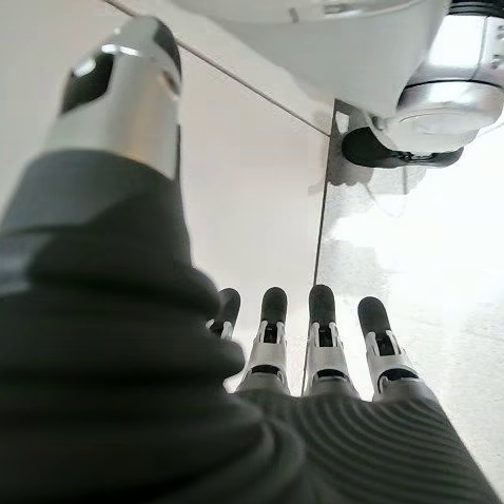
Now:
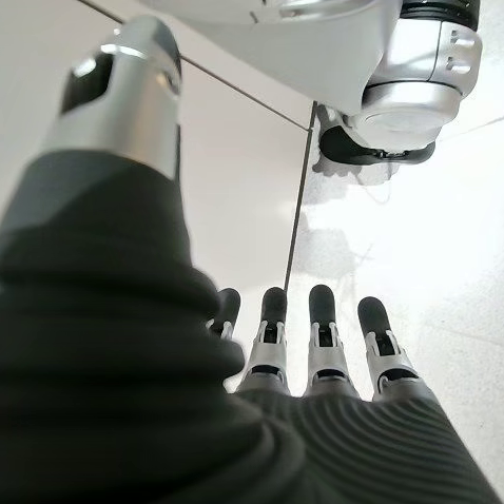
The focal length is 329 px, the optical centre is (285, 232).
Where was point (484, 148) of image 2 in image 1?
out of view
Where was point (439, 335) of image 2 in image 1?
[481, 344]
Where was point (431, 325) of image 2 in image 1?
[472, 333]
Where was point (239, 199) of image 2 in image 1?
[265, 210]
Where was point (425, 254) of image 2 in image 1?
[460, 258]
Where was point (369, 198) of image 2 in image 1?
[396, 202]
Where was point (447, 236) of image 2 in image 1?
[483, 238]
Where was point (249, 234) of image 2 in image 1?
[275, 245]
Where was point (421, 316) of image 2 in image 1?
[459, 324]
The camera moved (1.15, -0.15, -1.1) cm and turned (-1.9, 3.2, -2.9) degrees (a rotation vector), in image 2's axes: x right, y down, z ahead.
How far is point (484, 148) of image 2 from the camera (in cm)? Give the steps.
Same point in image 1: out of view, so can't triangulate
Depth ≈ 57.0 cm
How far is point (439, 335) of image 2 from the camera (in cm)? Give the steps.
Same point in image 1: (481, 344)
Lens distortion: too large to triangulate
Depth ≈ 62.3 cm
